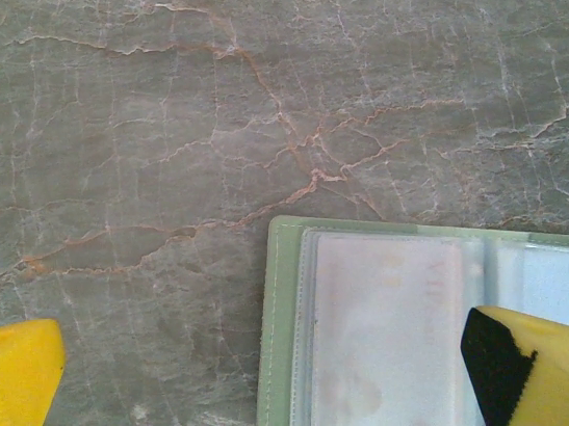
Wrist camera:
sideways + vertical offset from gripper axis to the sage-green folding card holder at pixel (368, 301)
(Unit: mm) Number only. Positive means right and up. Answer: (40, -36)
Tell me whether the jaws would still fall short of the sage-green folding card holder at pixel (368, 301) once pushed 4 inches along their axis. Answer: no
